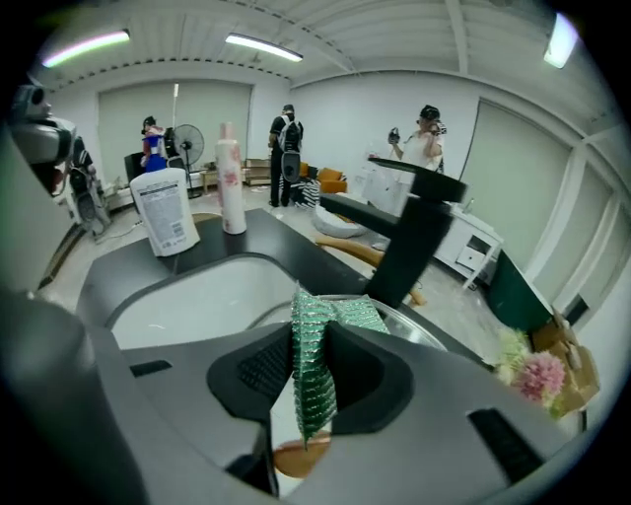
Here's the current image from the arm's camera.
- So how far away from us is the surface at (330, 276) in this picture (cm)?
- approx. 24.1 cm
- Tell me the distance from the viewpoint to the cloth located at (314, 370). I need it in cm.
- approx. 8.2 cm
- Checking: how far is the cloth located at (314, 370) from the black faucet located at (414, 238) (cm)?
- approx. 13.7 cm
